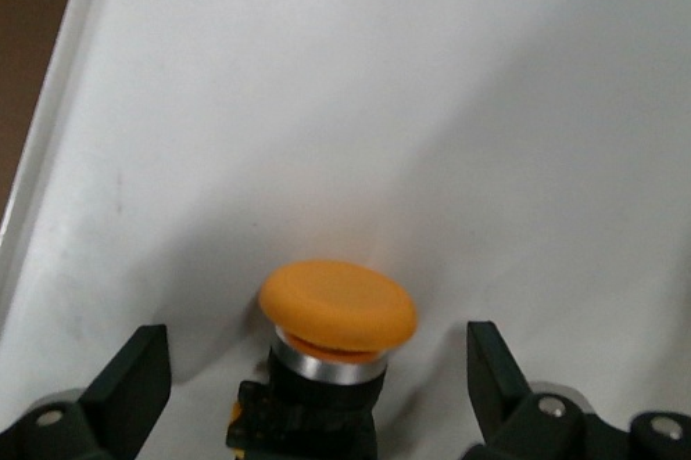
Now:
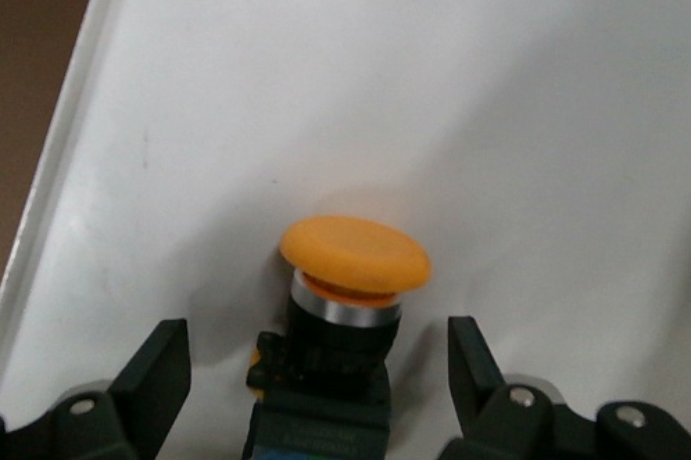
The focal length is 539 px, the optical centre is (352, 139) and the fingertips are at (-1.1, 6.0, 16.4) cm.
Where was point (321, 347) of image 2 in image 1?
[303, 405]
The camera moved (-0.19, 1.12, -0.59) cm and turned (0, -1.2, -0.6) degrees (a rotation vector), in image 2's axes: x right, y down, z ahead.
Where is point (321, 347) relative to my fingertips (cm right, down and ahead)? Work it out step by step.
Same point in image 1: (303, 405)
Lens distortion: small
With the camera's turn undone = (303, 405) rotated by (0, 1.2, 0.6) degrees = (312, 404)
Parallax in y = 404 - 347 = 57 px
Pixels from centre = 404 - 139 = 265 px
Depth = (focal length × move down - pixels from centre × move ahead) / parallax = (539 × 1.12 - 265 × (-0.59)) / 57 = (603.68 - (-156.35)) / 57 = 760.03 / 57 = 13.3 cm
Right of the camera = (x - centre x) × depth / focal length = (321 - 352) × 13.3 / 539 = -0.8 cm
Down from the camera = (y - centre y) × depth / focal length = (347 - 139) × 13.3 / 539 = 5.1 cm
From the fingertips = (right, down, depth) - fingertips = (-0.8, 5.1, 13.3) - (-1.1, 6.0, 16.4) = (0.3, -0.9, -3.1) cm
Between the fingers? maybe
